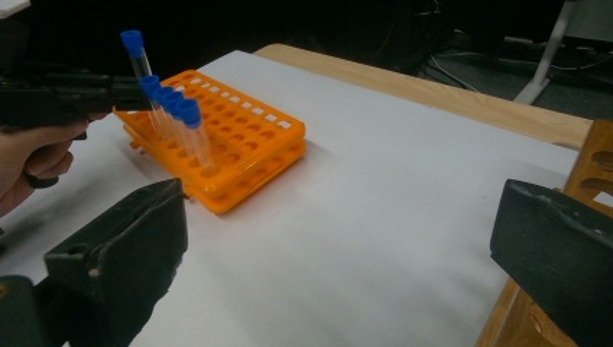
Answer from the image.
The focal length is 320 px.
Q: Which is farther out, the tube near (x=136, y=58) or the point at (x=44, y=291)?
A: the tube near (x=136, y=58)
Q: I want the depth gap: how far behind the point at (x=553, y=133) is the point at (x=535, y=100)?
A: 104.0 cm
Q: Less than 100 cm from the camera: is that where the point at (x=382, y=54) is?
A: no
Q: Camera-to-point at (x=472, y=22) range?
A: 166.9 cm
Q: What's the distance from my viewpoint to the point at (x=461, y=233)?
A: 26.1 cm
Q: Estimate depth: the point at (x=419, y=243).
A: 26.0 cm
